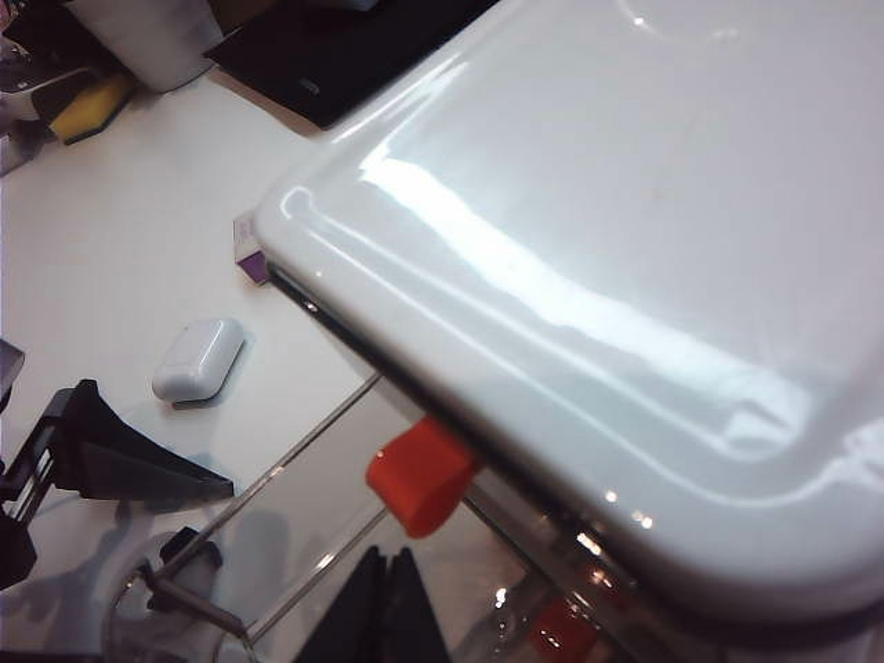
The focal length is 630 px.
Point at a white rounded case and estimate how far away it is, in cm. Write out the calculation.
Pixel: (198, 357)
Edge pixels: (175, 404), (220, 320)
Apparent size = sqrt((220 - 175)**2 + (404 - 320)**2) = 95 px
Real size ~ 5.5 cm
Distance from the camera = focal length * real size / apparent size = 630 * 5.5 / 95 = 36.5 cm
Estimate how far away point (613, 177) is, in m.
0.100
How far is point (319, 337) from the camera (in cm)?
36.6
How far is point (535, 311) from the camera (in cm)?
8.7
